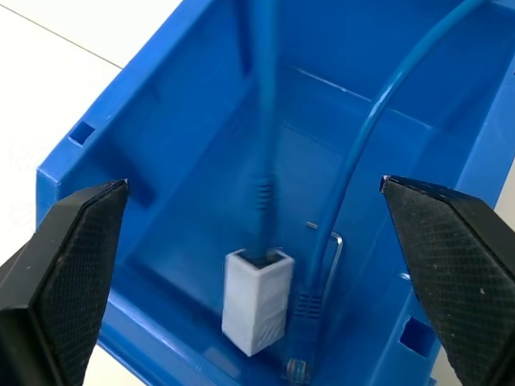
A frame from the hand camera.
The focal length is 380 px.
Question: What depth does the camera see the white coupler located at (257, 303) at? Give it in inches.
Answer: 5.8 inches, roughly.

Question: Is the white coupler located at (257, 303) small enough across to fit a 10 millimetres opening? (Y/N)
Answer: N

